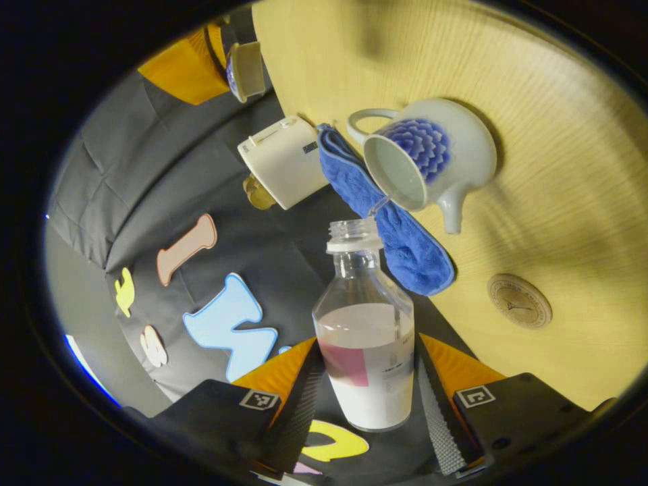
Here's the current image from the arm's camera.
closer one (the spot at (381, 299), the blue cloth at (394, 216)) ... the spot at (381, 299)
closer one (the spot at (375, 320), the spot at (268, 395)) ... the spot at (268, 395)
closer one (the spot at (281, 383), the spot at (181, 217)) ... the spot at (281, 383)
